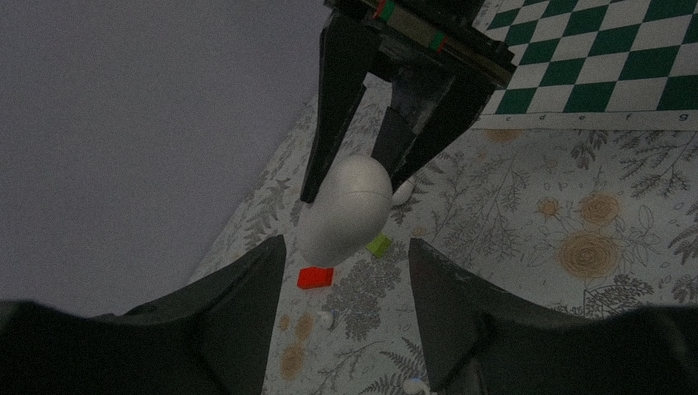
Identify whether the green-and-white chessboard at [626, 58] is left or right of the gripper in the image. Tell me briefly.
Should be right.
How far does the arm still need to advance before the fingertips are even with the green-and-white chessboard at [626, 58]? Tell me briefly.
Estimated 245 millimetres.
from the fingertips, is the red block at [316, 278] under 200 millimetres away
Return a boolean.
False
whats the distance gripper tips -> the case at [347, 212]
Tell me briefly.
Approximately 18 millimetres.
